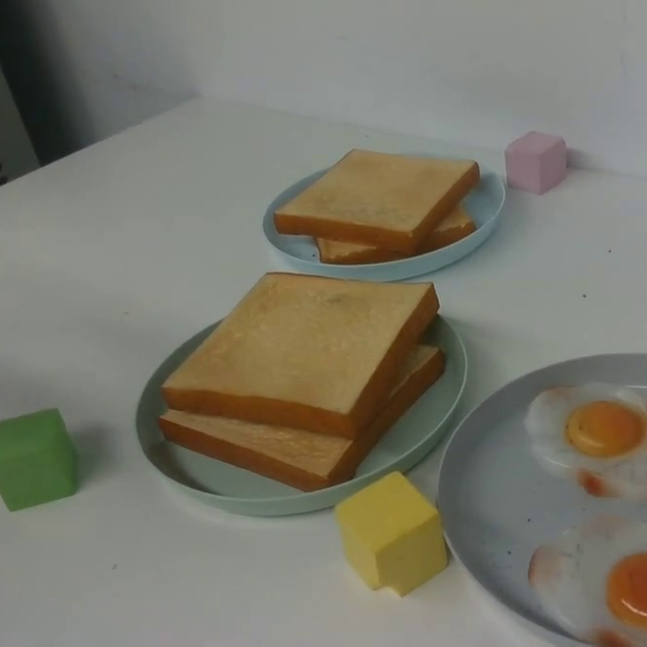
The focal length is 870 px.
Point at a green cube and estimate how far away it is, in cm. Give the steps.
Pixel: (31, 456)
Edges: (20, 416), (42, 504)
Apparent size = √((42 − 20)² + (504 − 416)²) = 91 px
Physical size ≈ 4.8 cm
Distance = focal length × physical size ÷ apparent size = 870 × 4.8 ÷ 91 = 45.9 cm
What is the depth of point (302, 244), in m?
0.652
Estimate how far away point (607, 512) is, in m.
0.404
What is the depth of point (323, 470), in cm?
42.9
